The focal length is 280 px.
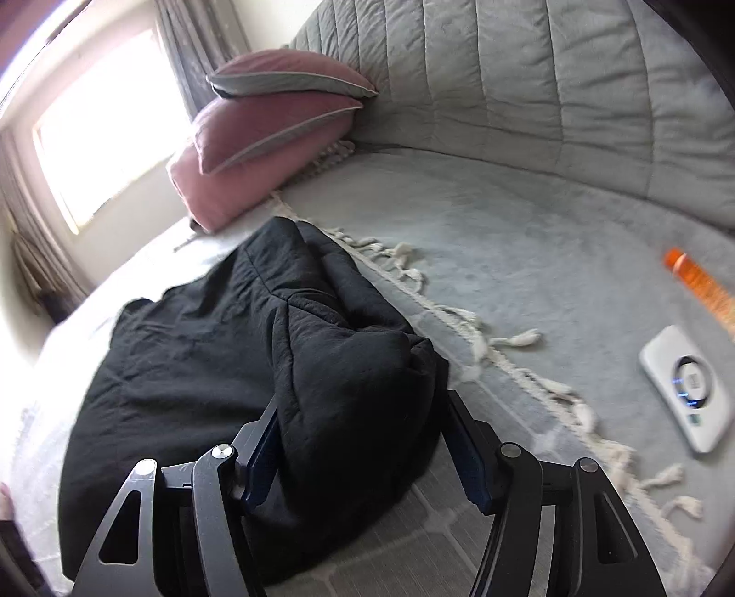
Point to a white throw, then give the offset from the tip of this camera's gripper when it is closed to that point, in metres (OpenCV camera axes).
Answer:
(460, 501), offset (0.048, 0.059, -0.004)

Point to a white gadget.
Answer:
(685,391)

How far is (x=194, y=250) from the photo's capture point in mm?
600

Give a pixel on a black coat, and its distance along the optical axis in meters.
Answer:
[221, 358], 0.174 meters

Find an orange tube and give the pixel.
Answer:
(701,285)

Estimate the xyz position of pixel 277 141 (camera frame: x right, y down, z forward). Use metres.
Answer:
(-0.223, -0.450, 0.566)

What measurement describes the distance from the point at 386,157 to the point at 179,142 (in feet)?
7.096

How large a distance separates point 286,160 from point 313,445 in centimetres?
76.8

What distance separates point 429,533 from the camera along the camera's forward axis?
11.6 centimetres

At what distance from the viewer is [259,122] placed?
0.505 meters

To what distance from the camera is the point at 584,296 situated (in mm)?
189

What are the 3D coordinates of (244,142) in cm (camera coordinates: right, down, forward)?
(-28.7, -41.8, 51.0)

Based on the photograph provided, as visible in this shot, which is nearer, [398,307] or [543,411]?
[543,411]

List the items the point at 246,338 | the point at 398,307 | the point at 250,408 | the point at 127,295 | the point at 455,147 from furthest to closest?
the point at 127,295, the point at 455,147, the point at 398,307, the point at 246,338, the point at 250,408

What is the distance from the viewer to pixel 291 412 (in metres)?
0.097

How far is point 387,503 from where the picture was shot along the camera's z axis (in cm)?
13.3

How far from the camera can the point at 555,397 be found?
0.148 metres

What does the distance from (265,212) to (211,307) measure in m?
0.454

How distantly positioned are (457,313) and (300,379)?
0.154 meters

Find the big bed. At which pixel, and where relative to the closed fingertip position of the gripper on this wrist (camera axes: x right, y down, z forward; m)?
(483, 239), offset (0.122, -0.127, 0.149)

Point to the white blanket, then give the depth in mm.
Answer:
(496, 368), 178 mm

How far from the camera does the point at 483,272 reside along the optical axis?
0.244 meters
